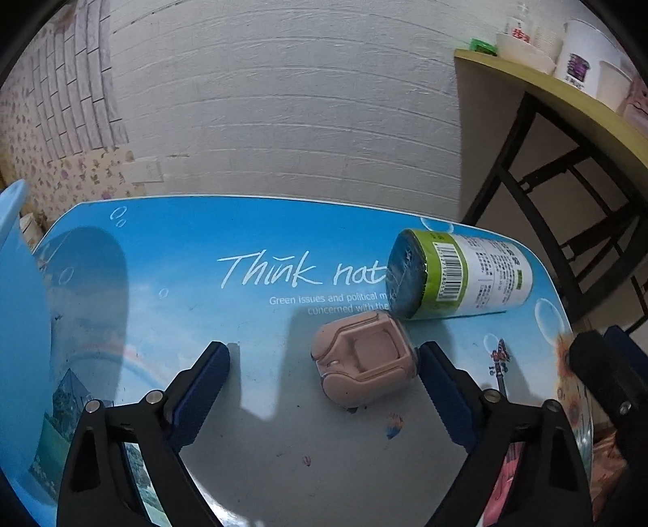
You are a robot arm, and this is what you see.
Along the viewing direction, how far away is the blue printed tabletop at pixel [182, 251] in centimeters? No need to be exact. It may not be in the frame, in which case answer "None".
about 16 cm
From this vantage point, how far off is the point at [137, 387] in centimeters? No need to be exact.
about 10 cm
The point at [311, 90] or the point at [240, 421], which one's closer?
the point at [240, 421]
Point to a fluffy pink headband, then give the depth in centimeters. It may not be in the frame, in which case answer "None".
None
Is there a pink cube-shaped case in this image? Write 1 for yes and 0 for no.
1
